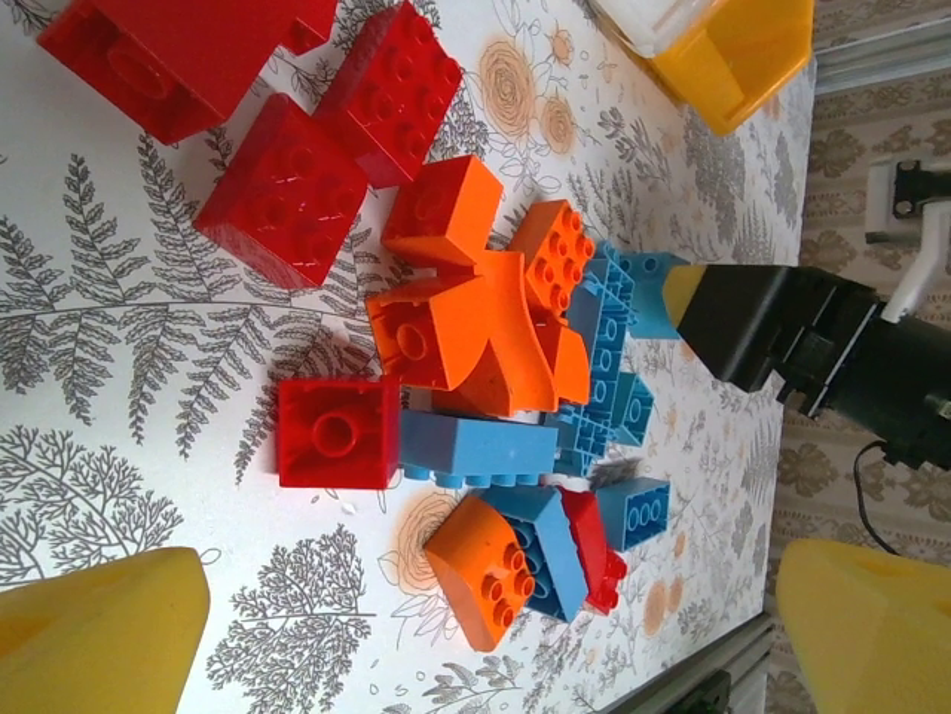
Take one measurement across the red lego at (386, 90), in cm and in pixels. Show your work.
Physical size ≈ 3.5 cm
Endpoints: (342, 66), (441, 121)
Size in the image = sqrt((441 - 342)^2 + (121 - 66)^2) = 113 px
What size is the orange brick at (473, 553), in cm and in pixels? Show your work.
Physical size ≈ 5.2 cm
Endpoints: (453, 512), (509, 625)
Size in the image = sqrt((509 - 453)^2 + (625 - 512)^2) = 126 px
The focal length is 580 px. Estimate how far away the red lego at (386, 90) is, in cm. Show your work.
Depth = focal length * physical size / size in the image = 580 * 3.5 / 113 = 18.0 cm
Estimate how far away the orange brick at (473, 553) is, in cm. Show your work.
Depth = focal length * physical size / size in the image = 580 * 5.2 / 126 = 23.9 cm
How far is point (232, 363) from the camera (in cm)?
16.3
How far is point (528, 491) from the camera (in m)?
0.245
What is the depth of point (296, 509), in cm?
18.2
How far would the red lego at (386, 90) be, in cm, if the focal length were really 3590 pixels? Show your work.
Depth = focal length * physical size / size in the image = 3590 * 3.5 / 113 = 111.2 cm
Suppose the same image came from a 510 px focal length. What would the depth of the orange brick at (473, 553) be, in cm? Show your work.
Depth = focal length * physical size / size in the image = 510 * 5.2 / 126 = 21.0 cm
